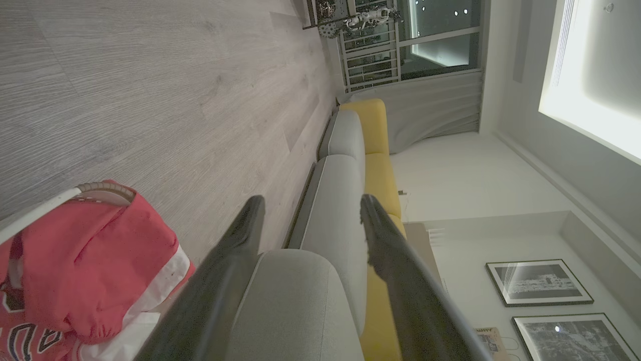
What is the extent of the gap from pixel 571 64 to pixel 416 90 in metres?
1.715

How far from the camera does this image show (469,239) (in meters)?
2.486

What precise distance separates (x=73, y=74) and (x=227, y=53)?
1.922 ft

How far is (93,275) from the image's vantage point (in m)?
0.327

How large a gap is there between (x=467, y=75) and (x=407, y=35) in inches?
41.46

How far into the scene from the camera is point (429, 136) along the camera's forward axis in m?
3.931

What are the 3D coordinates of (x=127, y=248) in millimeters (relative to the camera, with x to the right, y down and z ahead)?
(-290, 117, 363)

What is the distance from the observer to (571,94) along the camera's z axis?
2.381m

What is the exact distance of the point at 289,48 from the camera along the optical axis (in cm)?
170.5

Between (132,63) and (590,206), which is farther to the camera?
(590,206)

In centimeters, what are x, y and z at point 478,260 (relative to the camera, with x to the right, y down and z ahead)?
(150.8, 83.9, 226.2)

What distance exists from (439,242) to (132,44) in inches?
110.14

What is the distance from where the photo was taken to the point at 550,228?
2327 mm

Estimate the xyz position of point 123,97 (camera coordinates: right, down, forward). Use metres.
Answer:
(-0.412, -0.159, 0.506)

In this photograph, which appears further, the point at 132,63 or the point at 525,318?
the point at 525,318

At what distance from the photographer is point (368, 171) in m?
2.789

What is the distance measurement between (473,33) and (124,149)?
4.433m

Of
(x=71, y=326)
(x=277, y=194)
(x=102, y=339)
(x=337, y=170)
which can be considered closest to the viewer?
(x=71, y=326)

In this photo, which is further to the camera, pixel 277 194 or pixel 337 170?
pixel 337 170

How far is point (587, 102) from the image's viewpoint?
86.70 inches

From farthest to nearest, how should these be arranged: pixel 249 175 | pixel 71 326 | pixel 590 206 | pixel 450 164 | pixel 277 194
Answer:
pixel 450 164 → pixel 590 206 → pixel 277 194 → pixel 249 175 → pixel 71 326

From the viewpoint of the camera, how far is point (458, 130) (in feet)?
12.475

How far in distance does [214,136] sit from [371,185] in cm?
196.9
